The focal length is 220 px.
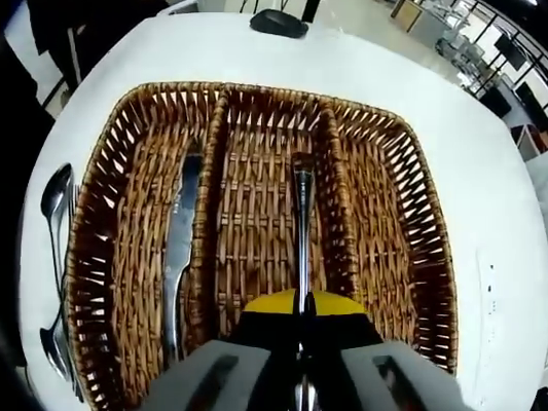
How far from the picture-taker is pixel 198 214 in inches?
4.33

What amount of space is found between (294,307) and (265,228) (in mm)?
72

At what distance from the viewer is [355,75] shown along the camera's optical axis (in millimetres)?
256

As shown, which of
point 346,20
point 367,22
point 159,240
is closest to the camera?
point 159,240

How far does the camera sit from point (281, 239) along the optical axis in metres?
0.153

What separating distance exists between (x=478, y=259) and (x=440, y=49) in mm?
5249

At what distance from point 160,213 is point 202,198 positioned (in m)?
0.059

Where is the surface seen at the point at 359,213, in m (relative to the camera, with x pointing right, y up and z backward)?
(0.070, -0.007, -0.171)

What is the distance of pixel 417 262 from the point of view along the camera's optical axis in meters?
0.150

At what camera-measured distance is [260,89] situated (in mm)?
148

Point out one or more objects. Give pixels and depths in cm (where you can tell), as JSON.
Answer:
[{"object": "knife", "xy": [178, 257], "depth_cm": 13.5}, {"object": "fork", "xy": [301, 222]}, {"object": "brown wicker basket", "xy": [429, 267], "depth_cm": 13.5}]

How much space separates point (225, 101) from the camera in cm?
14.2

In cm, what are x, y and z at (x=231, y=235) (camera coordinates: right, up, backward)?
(-3.0, -2.1, -15.0)

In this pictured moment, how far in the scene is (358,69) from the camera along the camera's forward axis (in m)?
0.266

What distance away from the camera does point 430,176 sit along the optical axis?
0.143 m

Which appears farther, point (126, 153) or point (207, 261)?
point (126, 153)

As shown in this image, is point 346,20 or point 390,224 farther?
point 346,20

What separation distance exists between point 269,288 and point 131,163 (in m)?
0.151
